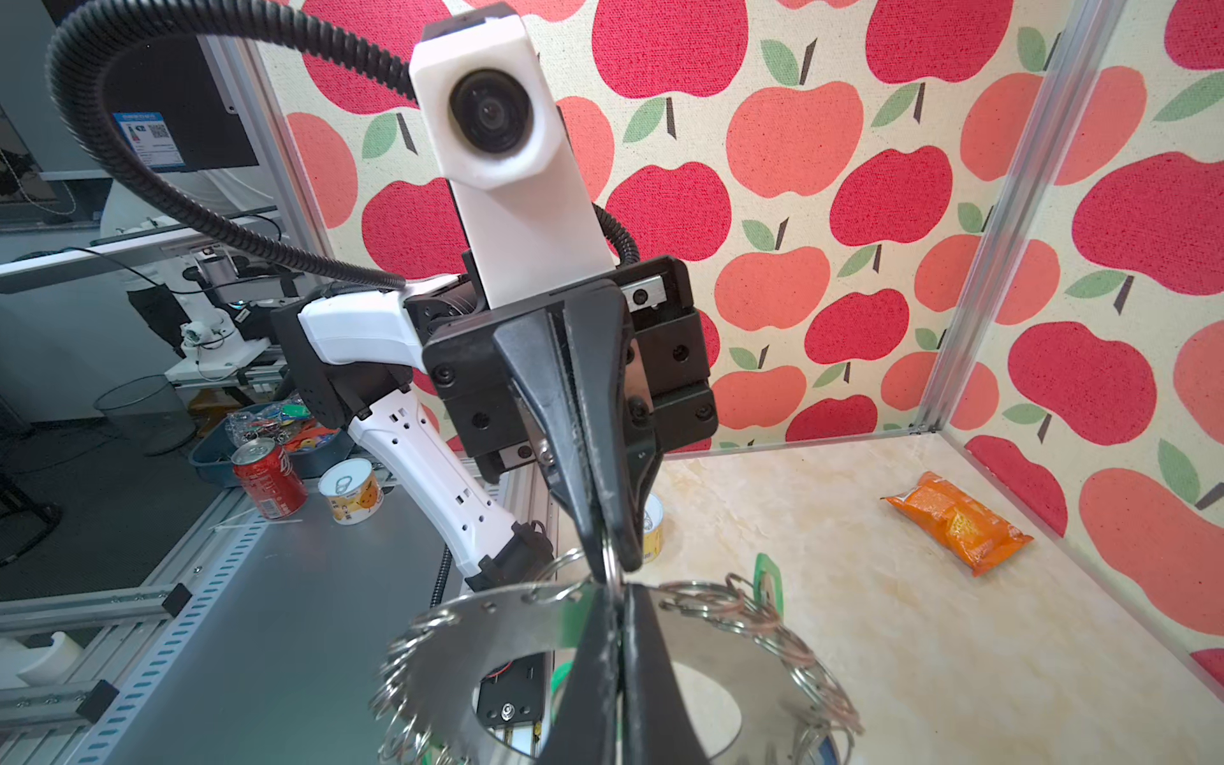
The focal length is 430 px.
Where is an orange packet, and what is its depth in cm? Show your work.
Pixel: (962, 524)
Endpoints: (938, 541), (974, 499)
Apparent size = sqrt((974 - 938)^2 + (541 - 499)^2) = 55 px
Physical size ≈ 8.1 cm
Depth = focal length * physical size / apparent size = 430 * 8.1 / 55 = 63.3 cm
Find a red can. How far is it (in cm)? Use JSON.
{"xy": [265, 471], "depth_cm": 64.6}
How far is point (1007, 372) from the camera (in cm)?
69.6
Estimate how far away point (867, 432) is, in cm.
86.9
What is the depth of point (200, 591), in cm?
59.5
